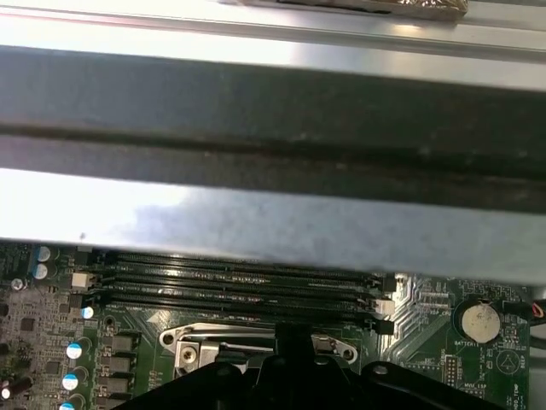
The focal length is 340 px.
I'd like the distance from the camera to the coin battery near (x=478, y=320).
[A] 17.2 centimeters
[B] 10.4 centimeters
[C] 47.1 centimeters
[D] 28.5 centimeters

[A]

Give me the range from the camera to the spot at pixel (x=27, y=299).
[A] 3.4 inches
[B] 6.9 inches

[B]

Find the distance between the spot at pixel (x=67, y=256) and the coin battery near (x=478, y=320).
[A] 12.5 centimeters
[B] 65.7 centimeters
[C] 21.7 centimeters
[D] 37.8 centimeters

[C]

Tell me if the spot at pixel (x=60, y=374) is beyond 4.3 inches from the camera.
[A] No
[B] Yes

[B]

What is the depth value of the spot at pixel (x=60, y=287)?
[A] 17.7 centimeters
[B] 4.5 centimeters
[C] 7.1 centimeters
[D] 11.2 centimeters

[A]

